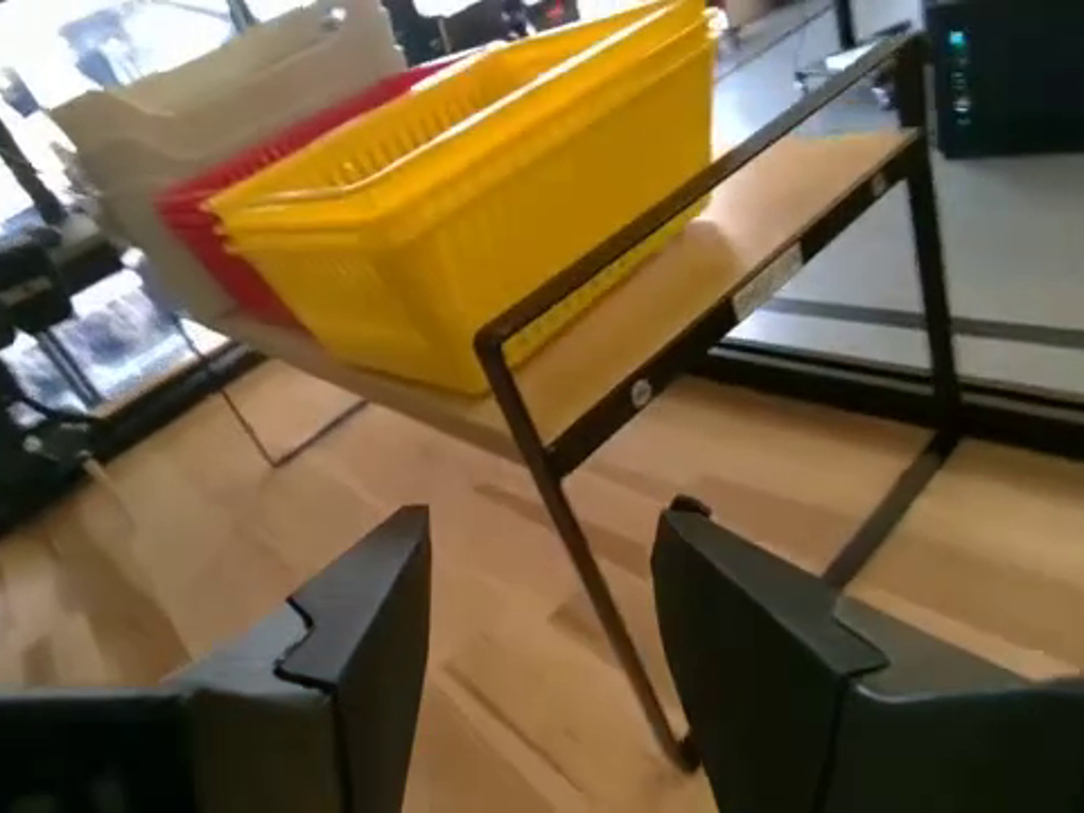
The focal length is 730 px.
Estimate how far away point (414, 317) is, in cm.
21.4
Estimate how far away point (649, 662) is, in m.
0.302
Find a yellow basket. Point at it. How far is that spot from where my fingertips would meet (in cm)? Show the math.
Where the fingertips would meet: pixel (546, 534), depth ~ 10.9 cm
Yellow basket: pixel (427, 213), depth ~ 19.0 cm
Ahead = object depth - fingertip depth = 19.0 - 10.9 = 8.1 cm
Right of the fingertips ~ -2.3 cm
Down from the fingertips ~ -6.9 cm
Distance = sqrt(ahead**2 + right**2 + down**2) = sqrt(8.1**2 + (-2.3)**2 + (-6.9)**2) = 10.9 cm
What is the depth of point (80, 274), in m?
1.022
